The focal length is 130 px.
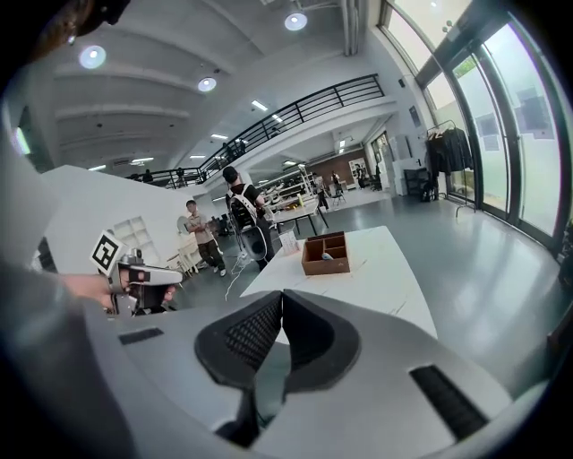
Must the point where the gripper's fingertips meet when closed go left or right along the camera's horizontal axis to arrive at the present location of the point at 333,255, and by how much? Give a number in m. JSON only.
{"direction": "right", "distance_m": 0.215}

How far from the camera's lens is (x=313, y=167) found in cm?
591.1

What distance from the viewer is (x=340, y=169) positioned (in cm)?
546.3

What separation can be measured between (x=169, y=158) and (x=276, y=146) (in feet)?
20.990

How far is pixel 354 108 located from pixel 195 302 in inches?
221.32

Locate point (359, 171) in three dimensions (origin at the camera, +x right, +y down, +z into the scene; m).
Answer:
(3.176, -2.332, 5.161)

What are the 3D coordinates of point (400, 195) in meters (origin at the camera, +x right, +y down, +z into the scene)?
(3.473, -0.910, 3.310)

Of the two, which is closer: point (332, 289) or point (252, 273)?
point (332, 289)

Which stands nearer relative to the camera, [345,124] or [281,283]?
[281,283]

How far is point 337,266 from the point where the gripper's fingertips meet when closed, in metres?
0.472

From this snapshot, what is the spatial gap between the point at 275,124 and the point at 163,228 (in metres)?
4.697

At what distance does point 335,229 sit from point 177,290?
3906mm

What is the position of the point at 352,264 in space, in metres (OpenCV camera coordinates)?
(0.289, 0.164, 0.539)

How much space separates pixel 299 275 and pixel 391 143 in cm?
465.2

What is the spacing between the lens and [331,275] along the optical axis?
1.720 feet

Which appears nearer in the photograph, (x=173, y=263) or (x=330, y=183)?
(x=173, y=263)

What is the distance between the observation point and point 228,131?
601.7 centimetres

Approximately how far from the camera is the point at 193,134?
5108 mm

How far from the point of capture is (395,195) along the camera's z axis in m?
3.534

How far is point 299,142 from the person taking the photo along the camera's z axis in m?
3.682

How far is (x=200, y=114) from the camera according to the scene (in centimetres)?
418.5

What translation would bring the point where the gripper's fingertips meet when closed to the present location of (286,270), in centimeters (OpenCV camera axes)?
(1.1, 17.6, 57.7)

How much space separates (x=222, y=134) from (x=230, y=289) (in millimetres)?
7508

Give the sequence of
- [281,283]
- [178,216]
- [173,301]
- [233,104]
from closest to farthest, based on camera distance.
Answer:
1. [281,283]
2. [173,301]
3. [178,216]
4. [233,104]

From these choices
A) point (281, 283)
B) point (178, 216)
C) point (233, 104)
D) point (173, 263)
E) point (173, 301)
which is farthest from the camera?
point (233, 104)

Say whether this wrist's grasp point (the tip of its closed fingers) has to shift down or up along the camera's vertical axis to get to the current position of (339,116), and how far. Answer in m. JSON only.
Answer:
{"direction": "up", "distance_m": 3.027}

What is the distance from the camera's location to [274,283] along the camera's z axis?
23.87 inches
